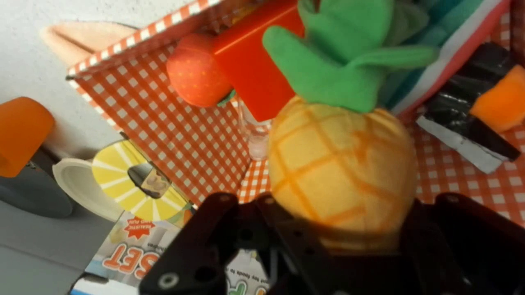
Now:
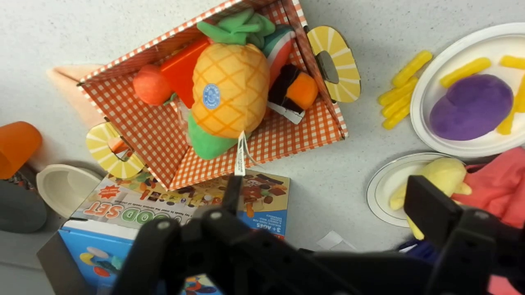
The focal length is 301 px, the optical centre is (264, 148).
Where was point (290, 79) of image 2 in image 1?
[488, 79]
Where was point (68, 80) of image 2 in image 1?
[73, 47]
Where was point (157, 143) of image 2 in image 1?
[207, 163]
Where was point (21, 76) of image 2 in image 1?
[8, 38]
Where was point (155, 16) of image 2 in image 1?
out of view
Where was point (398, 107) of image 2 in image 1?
out of view
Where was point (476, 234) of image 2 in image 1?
on the gripper
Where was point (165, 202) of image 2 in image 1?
hidden
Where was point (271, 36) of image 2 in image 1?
out of view
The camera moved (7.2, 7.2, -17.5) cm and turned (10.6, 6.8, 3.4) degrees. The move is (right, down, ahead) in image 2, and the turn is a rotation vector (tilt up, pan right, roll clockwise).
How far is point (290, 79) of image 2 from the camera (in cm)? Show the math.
Same point in image 1: (488, 79)
Lens distortion: small
Without the rotation = (488, 79) rotated by (-10.6, -6.8, -3.4) degrees = (429, 128)
Disparity in x = 429 − 290 = 139 px
Pixels from centre = 429 − 264 = 165 px
Depth = (focal length × move right − pixels from centre × move ahead) / disparity = (301 × 7.2 − 165 × (-17.5)) / 139 = (2167.2 − (-2887.5)) / 139 = 5054.7 / 139 = 36.4 cm
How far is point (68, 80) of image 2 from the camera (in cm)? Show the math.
Same point in image 1: (73, 47)
Lens distortion: small
Without the rotation = (73, 47) rotated by (-10.6, -6.8, -3.4) degrees = (24, 113)
Disparity in x = 24 − 68 = -44 px
Pixels from centre = 24 − 264 = -240 px
Depth = (focal length × move right − pixels from centre × move ahead) / disparity = (301 × 7.2 − (-240) × (-17.5)) / (-44) = (2167.2 − 4200) / (-44) = -2032.8 / (-44) = 46.2 cm
